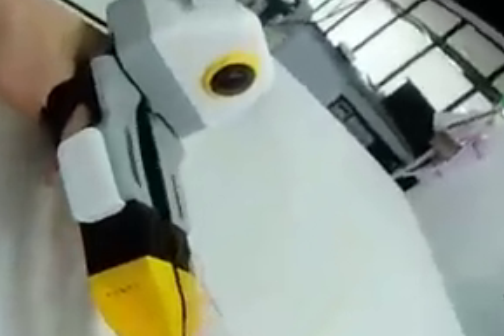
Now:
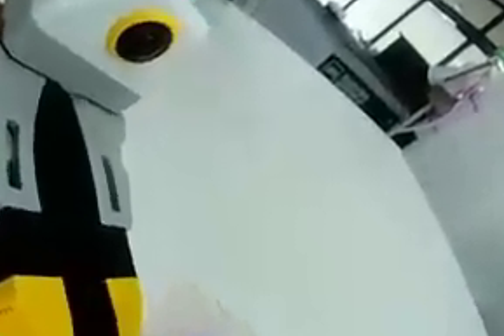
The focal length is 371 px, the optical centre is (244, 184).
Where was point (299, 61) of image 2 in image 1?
[313, 102]
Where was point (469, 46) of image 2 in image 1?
[475, 93]
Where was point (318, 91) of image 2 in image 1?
[332, 132]
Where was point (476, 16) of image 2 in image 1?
[484, 64]
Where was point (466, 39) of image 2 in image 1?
[472, 86]
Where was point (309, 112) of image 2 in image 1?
[323, 151]
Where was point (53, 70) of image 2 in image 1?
[151, 90]
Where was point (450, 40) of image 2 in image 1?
[457, 87]
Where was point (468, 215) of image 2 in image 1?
[464, 260]
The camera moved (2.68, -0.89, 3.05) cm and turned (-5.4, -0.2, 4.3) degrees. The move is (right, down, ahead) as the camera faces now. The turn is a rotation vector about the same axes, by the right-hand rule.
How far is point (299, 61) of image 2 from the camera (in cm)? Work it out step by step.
Match in image 1: (313, 102)
Lens distortion: too large to triangulate
Depth: about 82.9 cm
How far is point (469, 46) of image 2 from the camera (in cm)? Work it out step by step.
Match in image 1: (475, 93)
Lens distortion: too large to triangulate
Depth: about 312.5 cm
